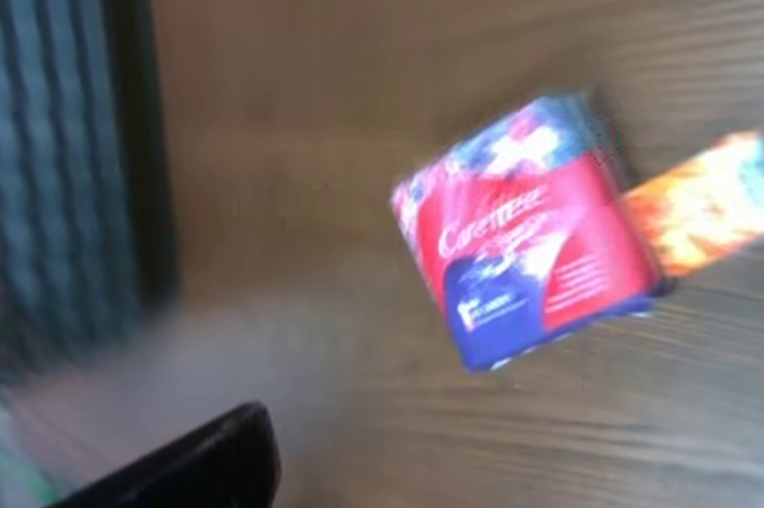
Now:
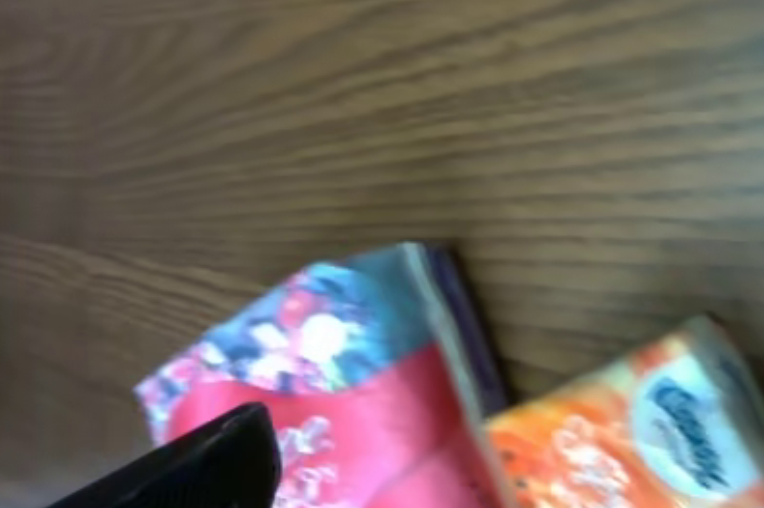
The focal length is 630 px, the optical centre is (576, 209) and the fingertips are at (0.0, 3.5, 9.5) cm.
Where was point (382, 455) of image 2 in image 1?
[576, 205]
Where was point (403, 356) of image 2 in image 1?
[581, 155]
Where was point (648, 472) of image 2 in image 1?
[724, 204]
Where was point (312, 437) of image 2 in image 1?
[531, 200]
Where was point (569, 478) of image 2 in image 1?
[676, 214]
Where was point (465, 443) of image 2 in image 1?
[616, 202]
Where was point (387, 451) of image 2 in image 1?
[578, 203]
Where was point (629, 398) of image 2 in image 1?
[713, 166]
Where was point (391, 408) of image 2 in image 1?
[577, 181]
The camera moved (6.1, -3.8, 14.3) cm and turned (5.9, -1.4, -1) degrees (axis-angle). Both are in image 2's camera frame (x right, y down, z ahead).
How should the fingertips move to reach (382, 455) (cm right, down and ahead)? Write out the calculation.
In image 1: (576, 205)
Lens distortion: small
Without the rotation = (576, 205) rotated by (-5.9, 1.4, 1) degrees = (591, 270)
Disparity in x = 591 − 382 = 209 px
Pixels from centre = 591 − 576 = 15 px
Depth = (focal length × move right − pixels from centre × move ahead) ÷ disparity = (630 × 6.1 − 15 × 14.3) ÷ 209 = (3843 − 214.5) ÷ 209 = 3628.5 ÷ 209 = 17.4 cm
Right of the camera = (x − centre x) × depth ÷ focal length = (382 − 576) × 17.4 ÷ 630 = -5.4 cm
Down from the camera = (y − centre y) × depth ÷ focal length = (455 − 209) × 17.4 ÷ 630 = 6.8 cm
Offset = (right, down, depth) − fingertips = (-5.4, 6.8, 17.4) − (0.0, 3.5, 9.5) = (-5.4, 3.3, 7.9) cm
Between the fingers? no
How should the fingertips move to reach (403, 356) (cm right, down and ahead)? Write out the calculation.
In image 1: (581, 155)
Lens distortion: small
Without the rotation = (581, 155) rotated by (-5.9, 1.4, 1) degrees = (597, 220)
Disparity in x = 597 − 403 = 194 px
Pixels from centre = 597 − 576 = 21 px
Depth = (focal length × move right − pixels from centre × move ahead) ÷ disparity = (630 × 6.1 − 21 × 14.3) ÷ 194 = (3843 − 300.3) ÷ 194 = 3542.7 ÷ 194 = 18.3 cm
Right of the camera = (x − centre x) × depth ÷ focal length = (403 − 576) × 18.3 ÷ 630 = -5.0 cm
Down from the camera = (y − centre y) × depth ÷ focal length = (356 − 209) × 18.3 ÷ 630 = 4.3 cm
Offset = (right, down, depth) − fingertips = (-5.0, 4.3, 18.3) − (0.0, 3.5, 9.5) = (-5.0, 0.8, 8.8) cm
Between the fingers? no
